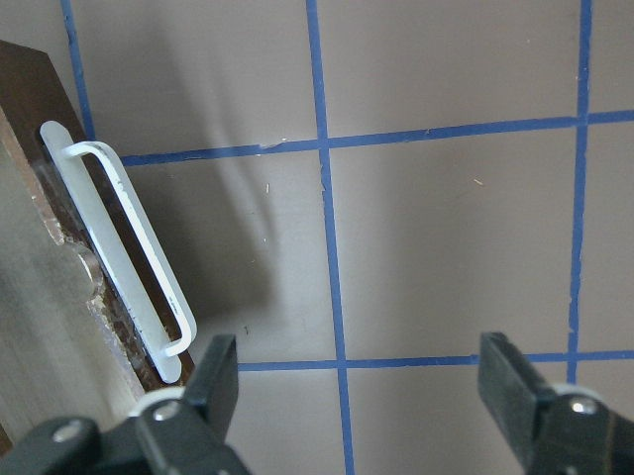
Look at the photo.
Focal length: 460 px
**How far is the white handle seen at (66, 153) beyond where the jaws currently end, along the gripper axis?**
0.165 meters

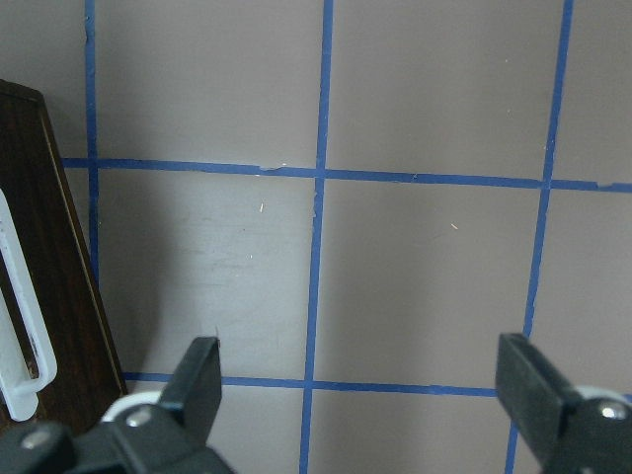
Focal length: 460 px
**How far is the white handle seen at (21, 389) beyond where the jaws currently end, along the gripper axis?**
0.158 meters

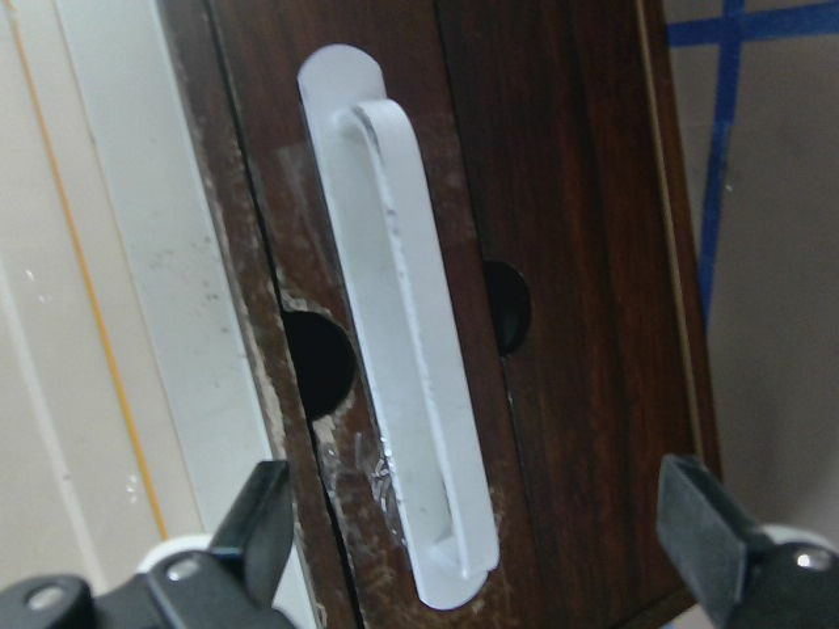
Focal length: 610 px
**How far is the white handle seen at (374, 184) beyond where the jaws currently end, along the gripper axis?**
0.054 meters

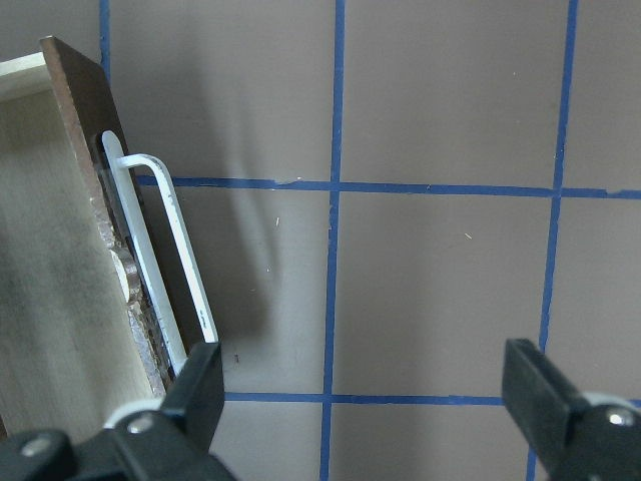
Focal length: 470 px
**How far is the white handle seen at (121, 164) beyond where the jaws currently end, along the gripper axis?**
0.183 meters

